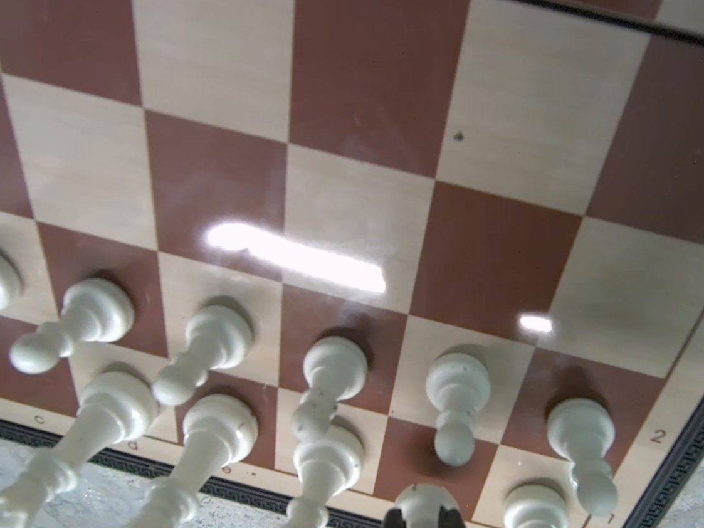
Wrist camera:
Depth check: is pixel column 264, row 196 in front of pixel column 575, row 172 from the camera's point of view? No.
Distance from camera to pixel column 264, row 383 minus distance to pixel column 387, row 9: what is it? Roughly 4.2 centimeters.
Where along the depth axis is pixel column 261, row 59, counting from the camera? Roughly 8.8 centimeters.
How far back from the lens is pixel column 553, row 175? Roughly 7.9 centimeters.
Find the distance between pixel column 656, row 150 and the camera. Roughly 7.3 centimeters.
